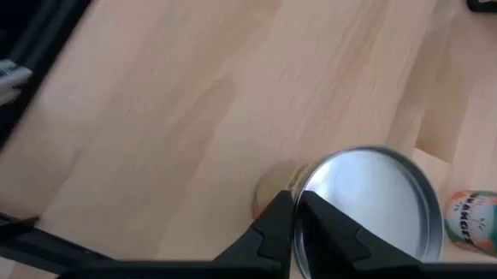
How far is the round silver lid near <376, 205> in front of your fingers, counting only the direction they point? Report lengths in centimetres. Tell me briefly.
Close to 1.0 centimetres.
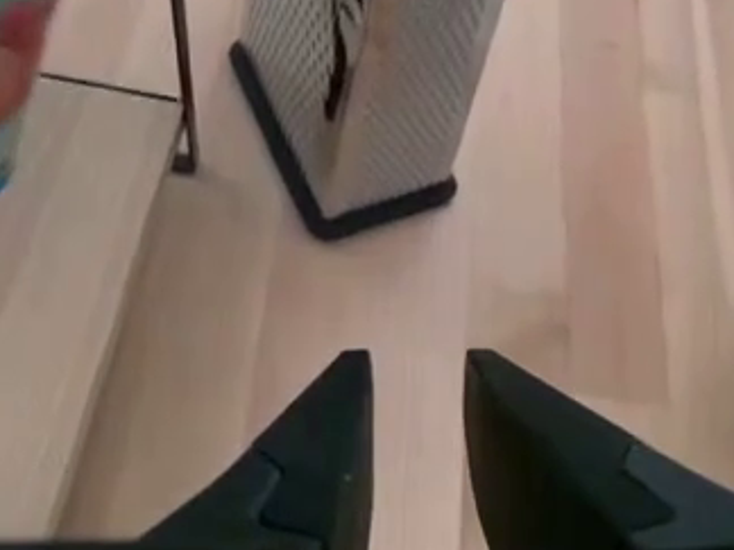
How far is the metal box grater near <370, 39> in front of your fingers, counting only the direction they point? Report lengths in centimetres. Tell me briefly.
Close to 16.1 centimetres.
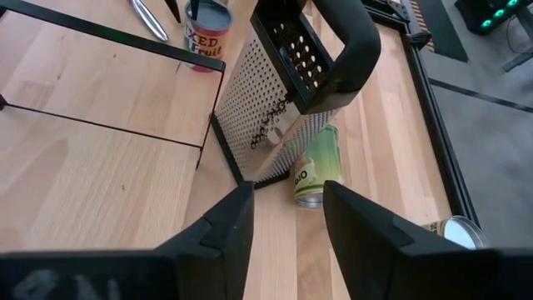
How far is the green-labelled can near <316, 169> in front of your fingers, counting only the direction they point? Report lengths in centimetres. Tell me briefly.
Close to 21.0 centimetres.
